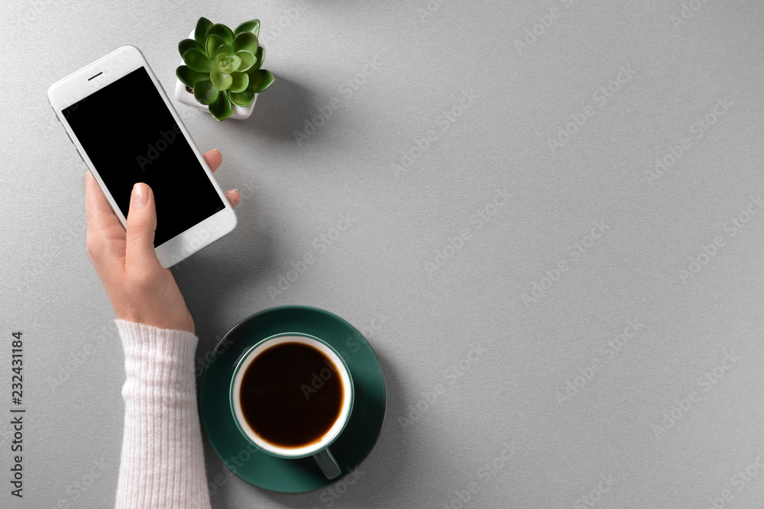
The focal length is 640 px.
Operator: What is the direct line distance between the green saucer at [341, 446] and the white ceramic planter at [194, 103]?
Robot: 0.273 m
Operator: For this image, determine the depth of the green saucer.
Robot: 0.477 m
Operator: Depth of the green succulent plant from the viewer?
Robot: 0.436 m
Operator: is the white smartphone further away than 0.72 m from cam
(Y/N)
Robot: N
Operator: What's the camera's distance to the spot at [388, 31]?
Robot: 0.511 m
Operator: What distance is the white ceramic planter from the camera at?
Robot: 0.462 m
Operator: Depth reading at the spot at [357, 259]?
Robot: 0.503 m
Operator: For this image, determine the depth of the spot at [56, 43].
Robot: 0.494 m
